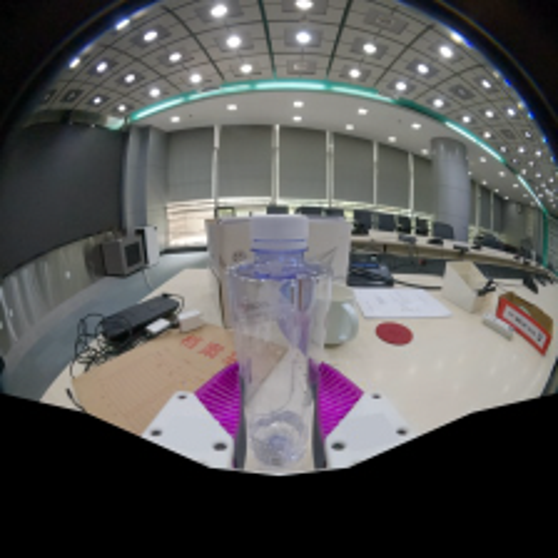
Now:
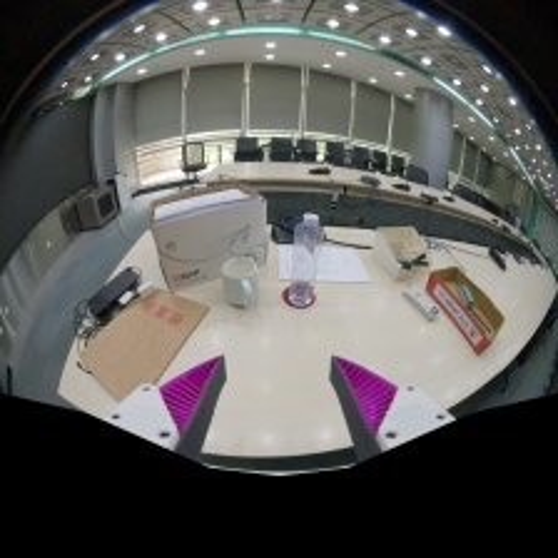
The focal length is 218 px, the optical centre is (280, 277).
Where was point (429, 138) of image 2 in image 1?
[449, 191]
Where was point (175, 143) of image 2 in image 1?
[206, 205]
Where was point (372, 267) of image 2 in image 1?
[447, 304]
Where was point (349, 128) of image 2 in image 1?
[374, 194]
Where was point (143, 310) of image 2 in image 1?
[182, 344]
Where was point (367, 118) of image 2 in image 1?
[389, 181]
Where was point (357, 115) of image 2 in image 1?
[380, 180]
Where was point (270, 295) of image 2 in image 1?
[361, 334]
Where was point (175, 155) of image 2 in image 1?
[206, 218]
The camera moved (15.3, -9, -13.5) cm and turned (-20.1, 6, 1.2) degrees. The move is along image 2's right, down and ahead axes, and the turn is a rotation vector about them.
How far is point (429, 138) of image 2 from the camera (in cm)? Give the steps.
Same point in image 1: (449, 191)
Lens distortion: too large to triangulate
Depth by eye ~ 285.5 cm
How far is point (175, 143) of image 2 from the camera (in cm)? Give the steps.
Same point in image 1: (206, 205)
Lens distortion: too large to triangulate
Depth by eye ~ 374.7 cm
